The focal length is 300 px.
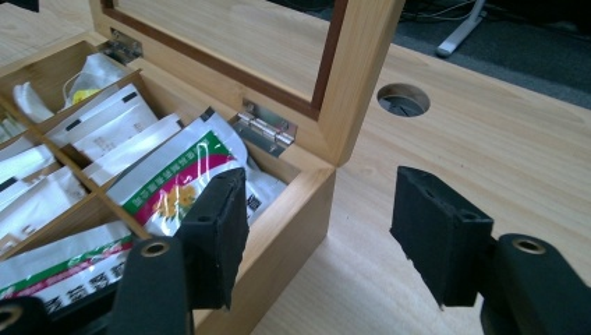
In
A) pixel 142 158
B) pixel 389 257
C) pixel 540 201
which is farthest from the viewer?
pixel 540 201

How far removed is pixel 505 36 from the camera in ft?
5.069

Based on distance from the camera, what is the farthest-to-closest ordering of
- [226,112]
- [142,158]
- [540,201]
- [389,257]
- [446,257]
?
[540,201] → [389,257] → [226,112] → [142,158] → [446,257]

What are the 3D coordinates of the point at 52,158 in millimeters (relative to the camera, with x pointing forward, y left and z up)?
(169, 137, 5)

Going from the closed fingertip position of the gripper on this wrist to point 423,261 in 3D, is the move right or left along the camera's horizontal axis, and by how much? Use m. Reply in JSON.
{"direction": "right", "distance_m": 0.026}

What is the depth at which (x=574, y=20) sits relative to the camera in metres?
1.534

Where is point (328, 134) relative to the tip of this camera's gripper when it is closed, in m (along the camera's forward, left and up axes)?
(0.033, -0.007, 0.022)

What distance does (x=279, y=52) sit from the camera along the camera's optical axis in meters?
0.343

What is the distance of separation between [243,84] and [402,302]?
0.511ft

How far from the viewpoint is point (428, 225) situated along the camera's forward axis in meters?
0.079

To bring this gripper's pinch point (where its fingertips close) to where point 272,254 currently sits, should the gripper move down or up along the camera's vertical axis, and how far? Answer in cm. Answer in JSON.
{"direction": "down", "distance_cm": 3.2}

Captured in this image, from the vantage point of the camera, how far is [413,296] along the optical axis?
0.180 metres

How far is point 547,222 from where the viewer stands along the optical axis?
0.208 metres

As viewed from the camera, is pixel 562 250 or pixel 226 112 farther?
pixel 562 250

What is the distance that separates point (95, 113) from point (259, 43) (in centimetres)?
21.8

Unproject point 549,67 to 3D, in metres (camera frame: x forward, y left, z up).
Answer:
(1.382, -1.171, 0.457)

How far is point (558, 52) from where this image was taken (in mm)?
1450

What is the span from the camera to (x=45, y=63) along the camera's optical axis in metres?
0.213

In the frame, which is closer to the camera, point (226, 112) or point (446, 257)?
point (446, 257)

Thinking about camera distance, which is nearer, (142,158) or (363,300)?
(142,158)

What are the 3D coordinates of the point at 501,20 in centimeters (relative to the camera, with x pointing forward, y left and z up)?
(164.7, -113.0, 80.5)

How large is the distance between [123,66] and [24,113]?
65 mm

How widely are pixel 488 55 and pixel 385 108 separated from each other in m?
1.514

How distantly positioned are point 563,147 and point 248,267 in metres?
0.280

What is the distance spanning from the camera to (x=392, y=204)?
0.219 meters

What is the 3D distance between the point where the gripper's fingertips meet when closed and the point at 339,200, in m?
0.114

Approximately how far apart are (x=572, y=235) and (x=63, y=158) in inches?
12.30
